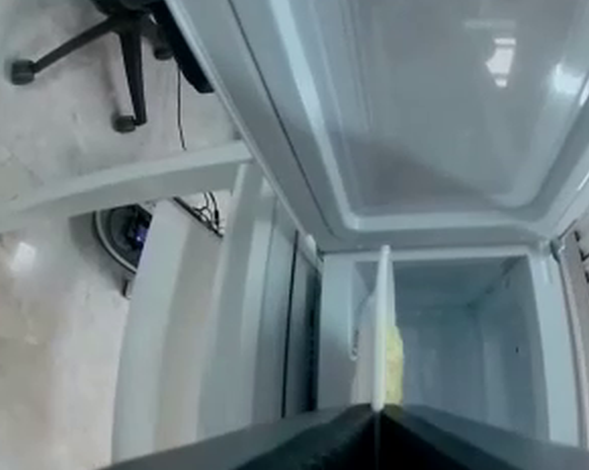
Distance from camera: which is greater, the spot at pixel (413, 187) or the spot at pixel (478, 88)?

the spot at pixel (413, 187)

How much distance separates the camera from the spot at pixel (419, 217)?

0.227 m

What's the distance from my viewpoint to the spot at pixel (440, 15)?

0.108 m

